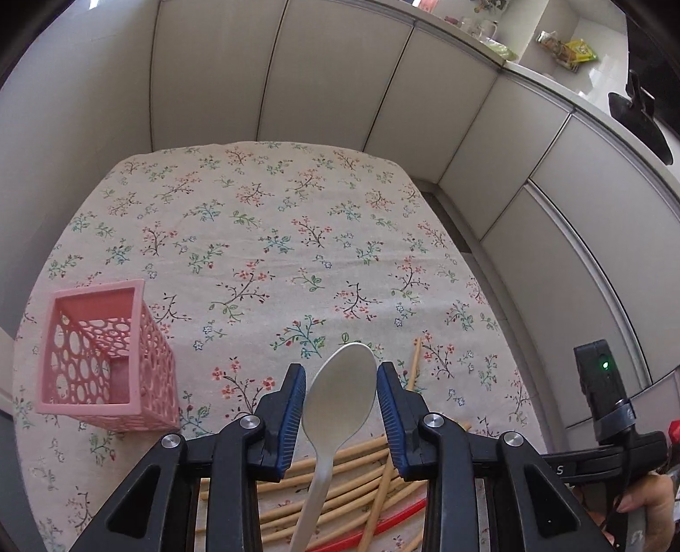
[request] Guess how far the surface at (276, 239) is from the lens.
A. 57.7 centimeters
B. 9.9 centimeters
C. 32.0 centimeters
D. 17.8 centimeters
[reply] C
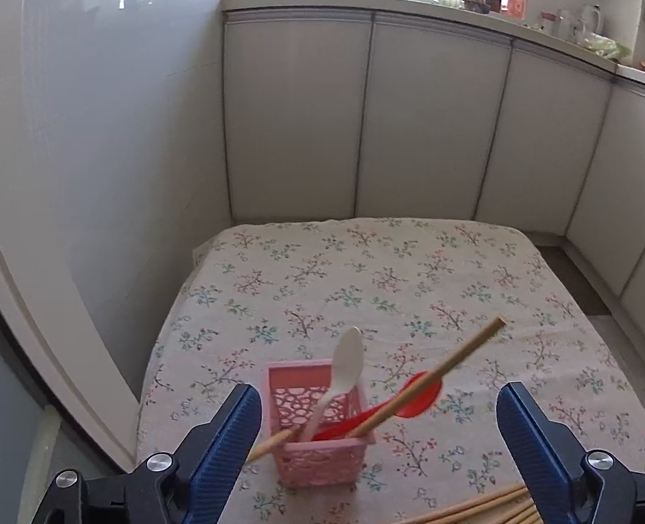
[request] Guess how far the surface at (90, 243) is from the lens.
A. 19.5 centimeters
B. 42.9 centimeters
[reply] B
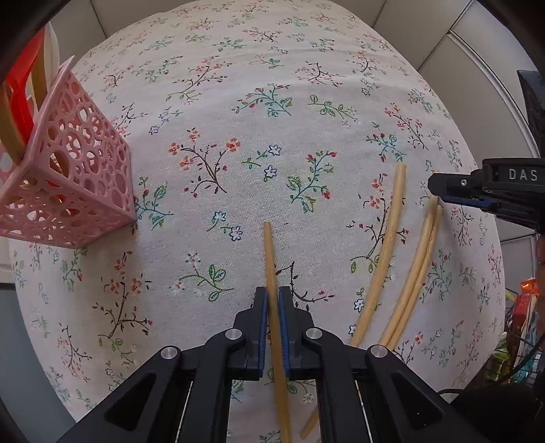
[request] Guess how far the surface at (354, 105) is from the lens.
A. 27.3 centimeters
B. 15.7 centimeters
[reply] B
